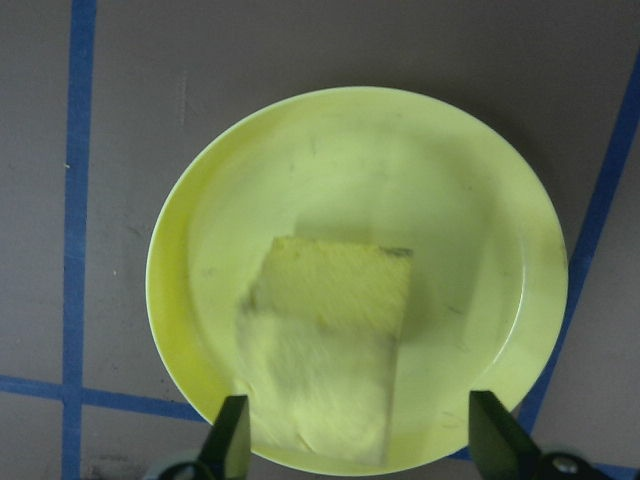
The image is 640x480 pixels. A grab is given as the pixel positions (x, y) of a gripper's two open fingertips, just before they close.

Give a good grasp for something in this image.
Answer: [[340, 65], [340, 135]]

